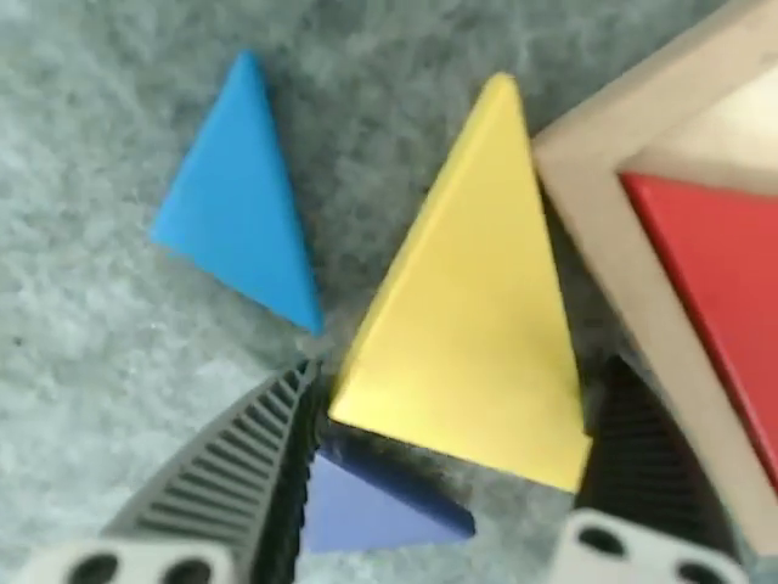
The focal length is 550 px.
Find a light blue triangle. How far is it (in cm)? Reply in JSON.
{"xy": [237, 207], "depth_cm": 9.5}
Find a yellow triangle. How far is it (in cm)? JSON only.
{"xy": [468, 316], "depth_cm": 10.0}
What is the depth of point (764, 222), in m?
0.091
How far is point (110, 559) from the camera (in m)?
0.072
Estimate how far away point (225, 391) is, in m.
0.125
